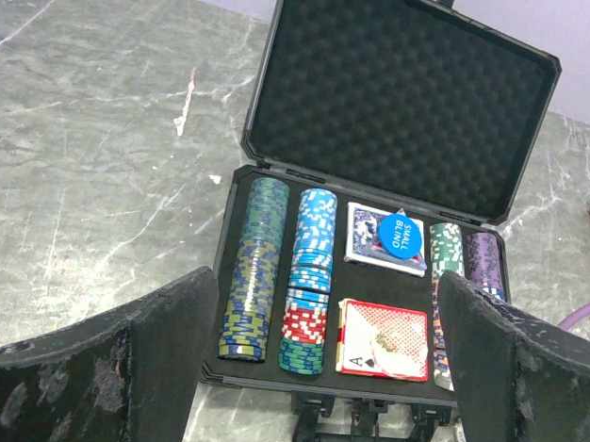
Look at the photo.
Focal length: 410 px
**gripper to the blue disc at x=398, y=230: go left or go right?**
Right

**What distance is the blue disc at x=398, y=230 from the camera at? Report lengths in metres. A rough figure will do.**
0.42 metres

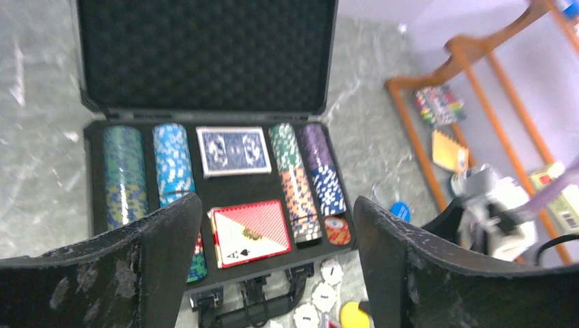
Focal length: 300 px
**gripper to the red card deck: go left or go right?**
Left

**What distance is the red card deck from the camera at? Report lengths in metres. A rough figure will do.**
0.35 metres

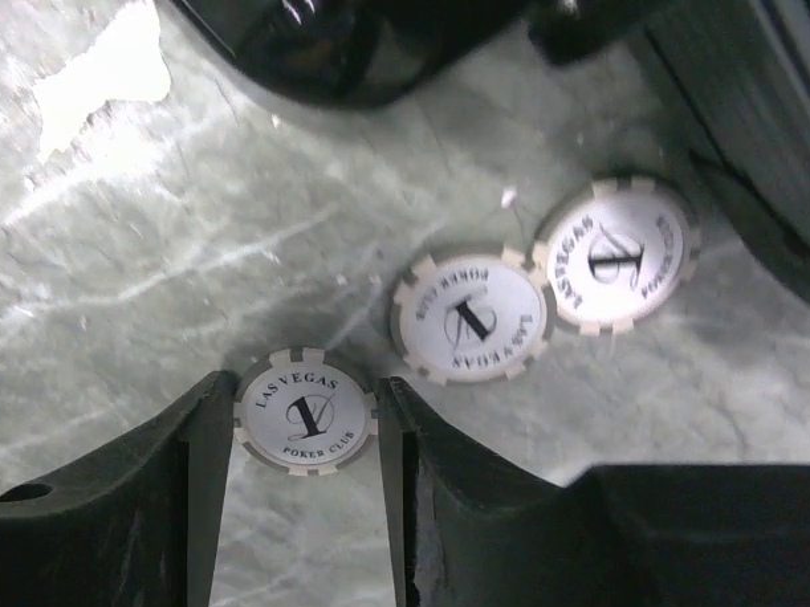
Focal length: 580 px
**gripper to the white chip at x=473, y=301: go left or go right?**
Right

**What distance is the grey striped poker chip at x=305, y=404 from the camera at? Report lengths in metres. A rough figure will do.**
0.15 metres

